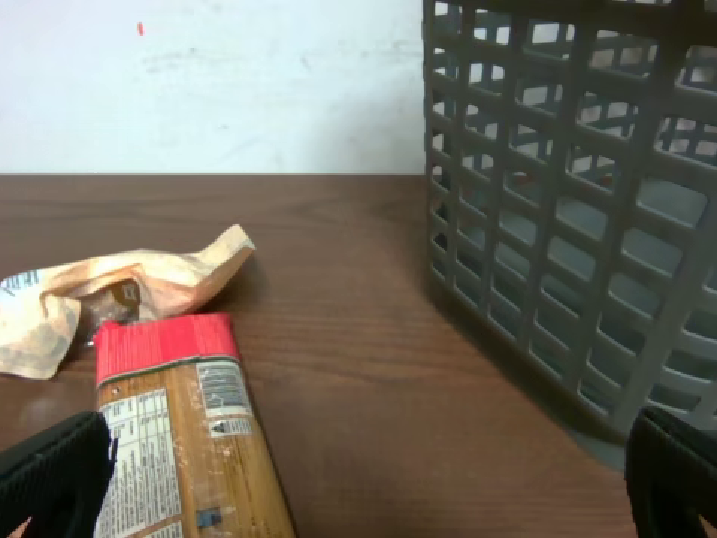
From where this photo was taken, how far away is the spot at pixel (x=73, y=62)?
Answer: 52.8 centimeters
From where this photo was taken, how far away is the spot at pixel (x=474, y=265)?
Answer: 32.8 centimeters
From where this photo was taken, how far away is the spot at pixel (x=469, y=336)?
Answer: 36.8 centimeters
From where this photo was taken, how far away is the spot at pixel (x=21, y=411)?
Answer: 29.3 centimeters
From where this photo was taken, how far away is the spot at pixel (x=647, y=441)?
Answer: 8.7 centimeters
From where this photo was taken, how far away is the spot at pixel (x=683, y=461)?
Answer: 7.7 centimeters
